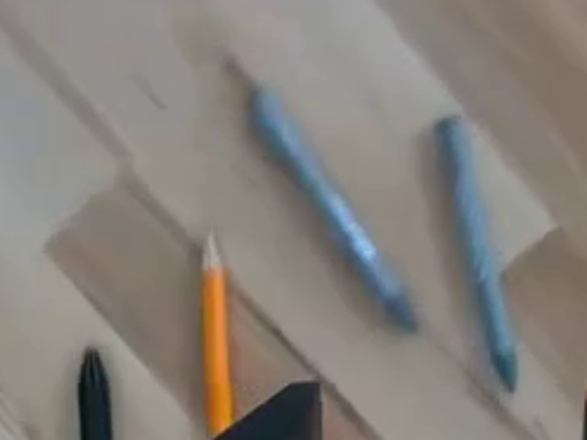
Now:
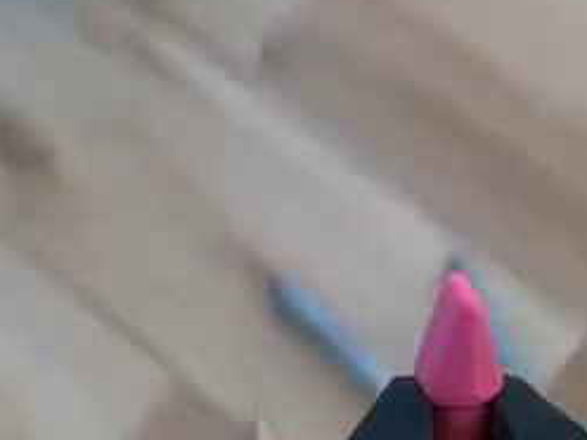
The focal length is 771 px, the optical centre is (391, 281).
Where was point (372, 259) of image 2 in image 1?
[363, 95]
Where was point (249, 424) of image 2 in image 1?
[198, 237]
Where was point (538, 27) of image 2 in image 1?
out of view
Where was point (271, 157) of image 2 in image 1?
out of view
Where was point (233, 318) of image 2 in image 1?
[200, 121]
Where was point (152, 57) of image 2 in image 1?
out of view
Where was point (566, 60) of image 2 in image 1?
out of view
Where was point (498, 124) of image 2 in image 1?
out of view
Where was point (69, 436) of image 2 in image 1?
out of view
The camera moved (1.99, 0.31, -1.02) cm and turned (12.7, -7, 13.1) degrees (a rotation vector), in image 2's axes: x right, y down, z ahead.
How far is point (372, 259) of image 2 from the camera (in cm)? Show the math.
Same point in image 1: (363, 95)
Lens distortion: small
Without the rotation = (363, 95) rotated by (-12.7, 7, -13.1) degrees = (435, 268)
Shift in x = 435 - 372 = 63 px
Pixels from centre = 435 - 391 = 44 px
Depth = (focal length * move right - pixels from centre * move ahead) / shift = (771 * 1.99 - 44 * (-1.02)) / 63 = (1534.29 - (-44.88)) / 63 = 1579.17 / 63 = 25.1 cm
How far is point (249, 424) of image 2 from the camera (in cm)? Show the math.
Same point in image 1: (198, 237)
Lens distortion: small
Without the rotation = (198, 237) rotated by (-12.7, 7, -13.1) degrees = (307, 441)
Shift in x = 307 - 249 = 58 px
Pixels from centre = 307 - 391 = -84 px
Depth = (focal length * move right - pixels from centre * move ahead) / shift = (771 * 1.99 - (-84) * (-1.02)) / 58 = (1534.29 - 85.68) / 58 = 1448.61 / 58 = 25.0 cm
